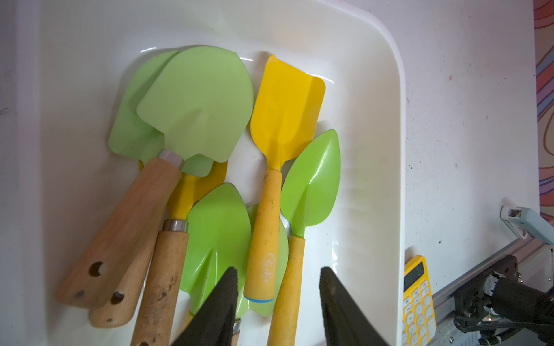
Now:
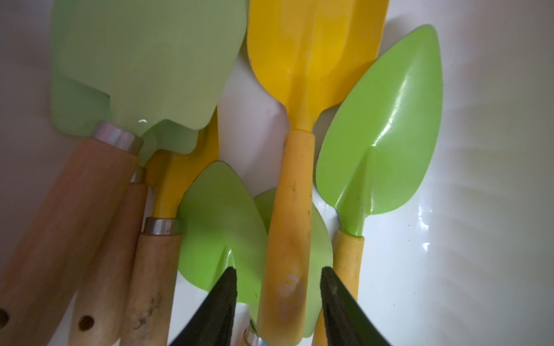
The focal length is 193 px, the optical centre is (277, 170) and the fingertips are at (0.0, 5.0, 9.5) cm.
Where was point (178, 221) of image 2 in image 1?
[187, 224]
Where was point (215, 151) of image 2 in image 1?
[223, 176]
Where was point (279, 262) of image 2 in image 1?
[263, 245]
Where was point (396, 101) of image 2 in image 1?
[320, 161]
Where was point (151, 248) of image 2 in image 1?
[173, 240]
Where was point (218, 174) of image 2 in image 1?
[227, 190]
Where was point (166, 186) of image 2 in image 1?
[181, 198]
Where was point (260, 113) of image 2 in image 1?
[249, 157]
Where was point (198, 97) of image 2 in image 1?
[221, 144]
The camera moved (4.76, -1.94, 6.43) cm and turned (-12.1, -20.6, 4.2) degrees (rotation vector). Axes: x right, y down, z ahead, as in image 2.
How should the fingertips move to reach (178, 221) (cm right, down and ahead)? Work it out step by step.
Match in image 1: (187, 224)
Lens distortion: small
Corrected for the turn = (187, 224) rotated by (12.1, 20.6, -4.2) degrees = (266, 182)
Parallax in x = 266 − 178 = 88 px
Pixels from centre = 266 − 277 = -11 px
Depth = (focal length × move right − pixels from centre × move ahead) / parallax = (193 × 4.76 − (-11) × 6.43) / 88 = (918.68 − (-70.73)) / 88 = 989.41 / 88 = 11.2 cm
Right of the camera ≈ -5.8 cm
Down from the camera ≈ 2.8 cm
Offset = (right, down, depth) − fingertips = (-5.8, 2.8, 11.2) − (0.0, 5.0, 9.5) = (-5.8, -2.2, 1.7) cm
Between the fingers? no
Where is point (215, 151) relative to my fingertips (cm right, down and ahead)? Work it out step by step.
Match in image 1: (223, 176)
Lens distortion: small
Corrected for the turn = (223, 176) rotated by (12.1, 20.6, -4.2) degrees = (293, 136)
Parallax in x = 293 − 215 = 78 px
Pixels from centre = 293 − 277 = 16 px
Depth = (focal length × move right − pixels from centre × move ahead) / parallax = (193 × 4.76 − 16 × 6.43) / 78 = (918.68 − 102.88) / 78 = 815.8 / 78 = 10.5 cm
Right of the camera = (x − centre x) × depth / focal length = (215 − 277) × 10.5 / 193 = -3.4 cm
Down from the camera = (y − centre y) × depth / focal length = (151 − 170) × 10.5 / 193 = -1.0 cm
Offset = (right, down, depth) − fingertips = (-3.4, -1.0, 10.5) − (0.0, 5.0, 9.5) = (-3.4, -6.0, 1.0) cm
Between the fingers? no
